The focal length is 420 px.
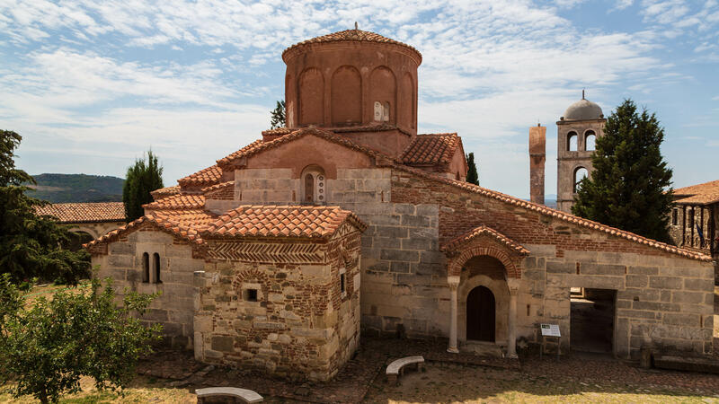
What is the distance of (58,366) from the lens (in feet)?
20.0

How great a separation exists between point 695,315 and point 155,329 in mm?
11873

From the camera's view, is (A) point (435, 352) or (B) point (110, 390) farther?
(A) point (435, 352)

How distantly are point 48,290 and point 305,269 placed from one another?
16.6 metres

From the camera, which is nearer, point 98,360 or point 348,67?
point 98,360

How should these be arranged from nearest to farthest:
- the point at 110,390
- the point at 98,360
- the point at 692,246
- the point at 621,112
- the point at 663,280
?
the point at 98,360, the point at 110,390, the point at 663,280, the point at 621,112, the point at 692,246

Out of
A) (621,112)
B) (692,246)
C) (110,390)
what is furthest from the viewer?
(692,246)

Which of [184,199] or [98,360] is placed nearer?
[98,360]

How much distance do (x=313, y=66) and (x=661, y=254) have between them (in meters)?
11.5

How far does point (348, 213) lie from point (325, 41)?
719 centimetres

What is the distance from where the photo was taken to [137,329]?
712 centimetres

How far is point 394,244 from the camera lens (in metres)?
11.5

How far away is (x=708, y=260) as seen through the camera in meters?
9.68

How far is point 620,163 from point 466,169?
6808 millimetres

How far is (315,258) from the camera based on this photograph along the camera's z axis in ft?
28.3

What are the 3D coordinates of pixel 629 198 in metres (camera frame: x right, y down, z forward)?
(11.49, -0.13, 17.72)

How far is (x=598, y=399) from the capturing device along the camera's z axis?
8.26 metres

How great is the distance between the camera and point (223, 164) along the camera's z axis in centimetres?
1313

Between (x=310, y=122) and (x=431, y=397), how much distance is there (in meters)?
9.67

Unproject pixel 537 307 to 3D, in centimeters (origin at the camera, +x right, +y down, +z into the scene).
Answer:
(454, 269, 1059)

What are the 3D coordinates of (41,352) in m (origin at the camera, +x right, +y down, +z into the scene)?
(-4.56, 2.16, 5.98)

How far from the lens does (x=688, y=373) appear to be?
31.4 ft

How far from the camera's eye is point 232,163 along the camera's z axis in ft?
41.1
